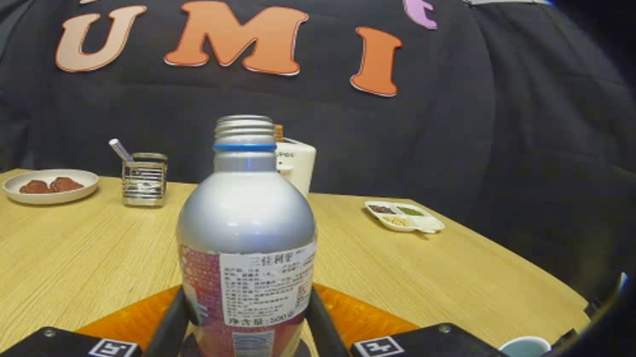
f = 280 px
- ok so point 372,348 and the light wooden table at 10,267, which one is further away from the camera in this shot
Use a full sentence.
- Of the two, point 372,348 and the light wooden table at 10,267, the farther is the light wooden table at 10,267.
